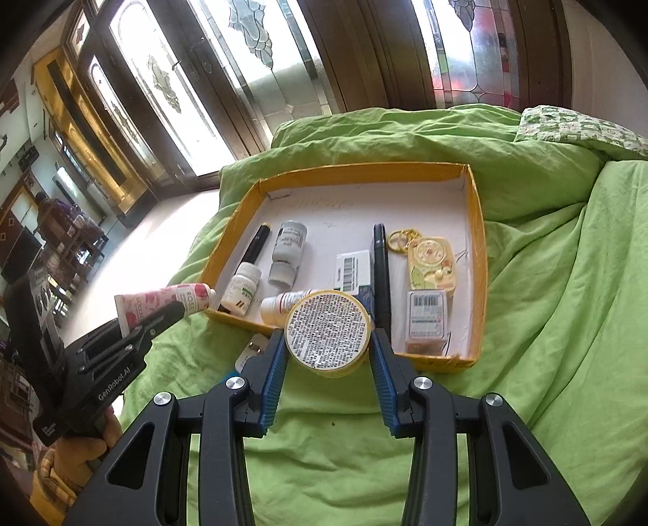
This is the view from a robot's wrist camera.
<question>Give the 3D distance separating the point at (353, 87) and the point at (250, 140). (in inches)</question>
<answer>27.5</answer>
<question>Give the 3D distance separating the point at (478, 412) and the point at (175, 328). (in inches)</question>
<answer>14.0</answer>
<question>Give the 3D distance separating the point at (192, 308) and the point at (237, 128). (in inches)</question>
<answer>53.7</answer>
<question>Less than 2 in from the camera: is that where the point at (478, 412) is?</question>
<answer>no</answer>
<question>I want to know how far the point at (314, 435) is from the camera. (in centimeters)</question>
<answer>19.1</answer>
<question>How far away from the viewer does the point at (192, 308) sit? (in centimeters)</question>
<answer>19.9</answer>
